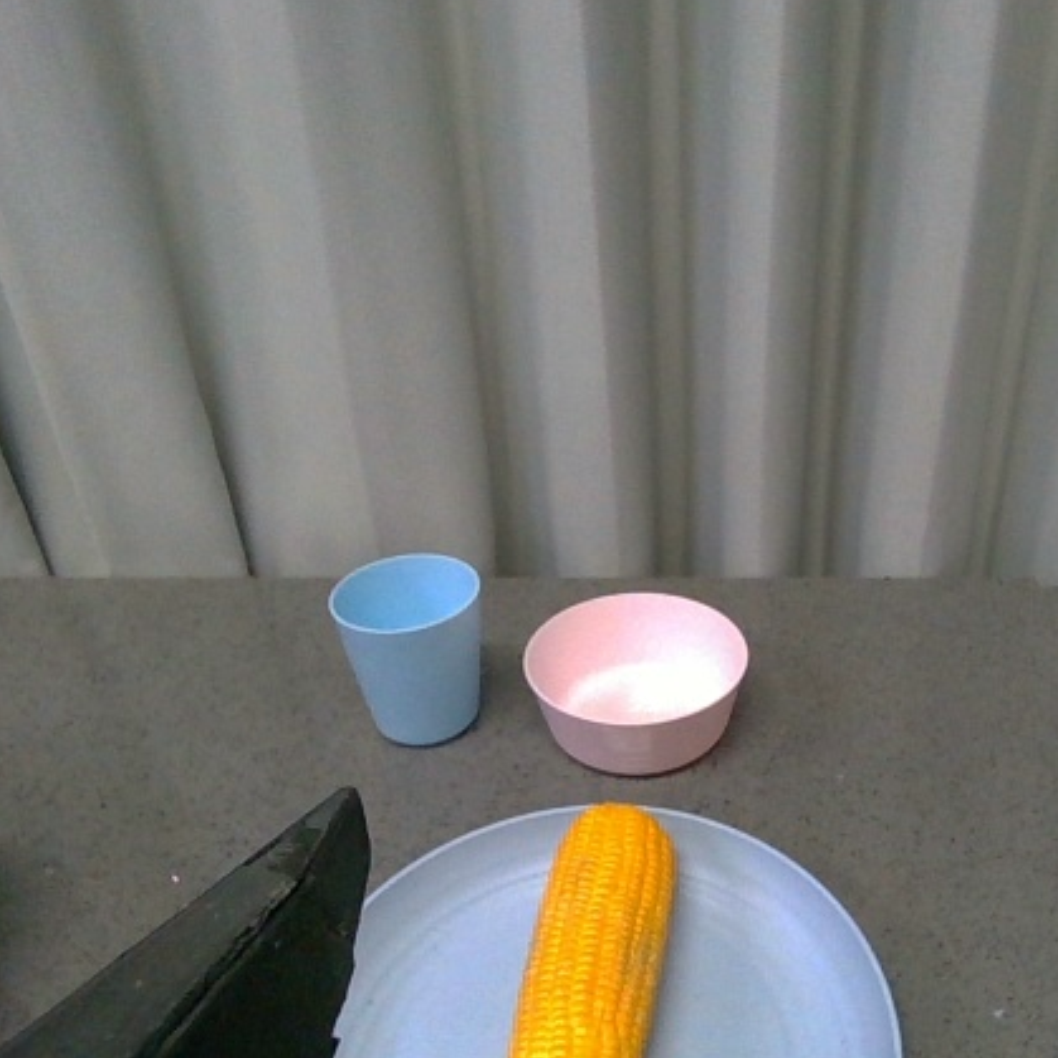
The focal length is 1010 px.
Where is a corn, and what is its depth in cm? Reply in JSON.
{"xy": [587, 1003], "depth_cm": 35.0}
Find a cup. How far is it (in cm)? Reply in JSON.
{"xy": [422, 695], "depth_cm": 52.4}
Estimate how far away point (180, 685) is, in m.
0.600
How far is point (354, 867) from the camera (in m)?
0.095
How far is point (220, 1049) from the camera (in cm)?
7.3
